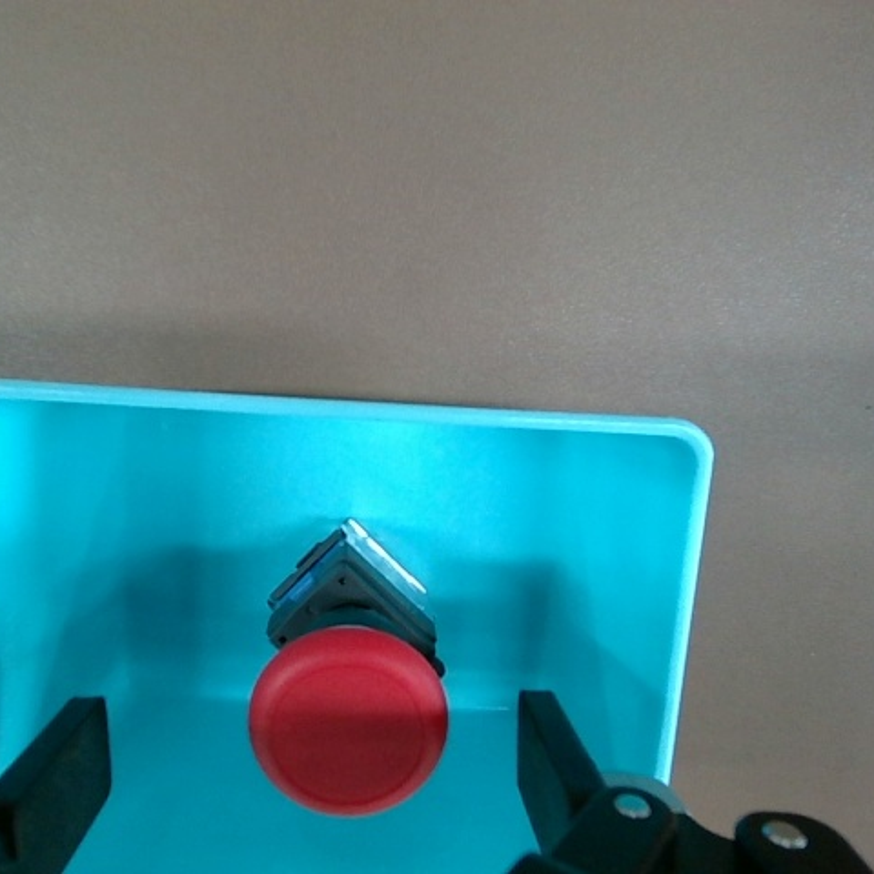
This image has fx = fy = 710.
(1) How far across, left or right, is the red button from the jaws (cm)?
Solution: right by 0.8
